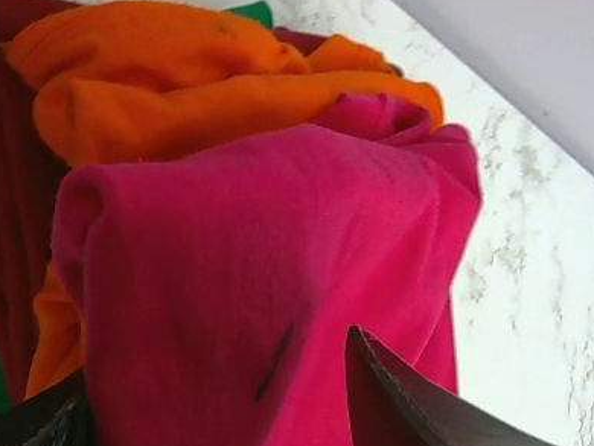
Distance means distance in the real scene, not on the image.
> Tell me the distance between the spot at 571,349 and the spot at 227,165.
The distance is about 0.46 m.
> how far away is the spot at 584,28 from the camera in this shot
It's 0.36 m away.
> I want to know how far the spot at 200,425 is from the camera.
Close to 0.11 m.
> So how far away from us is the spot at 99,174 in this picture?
Its depth is about 0.11 m.
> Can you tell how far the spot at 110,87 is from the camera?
It's about 0.15 m away.
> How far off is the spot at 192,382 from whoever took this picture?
I'd estimate 0.11 m.
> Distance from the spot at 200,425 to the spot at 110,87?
About 0.09 m apart.
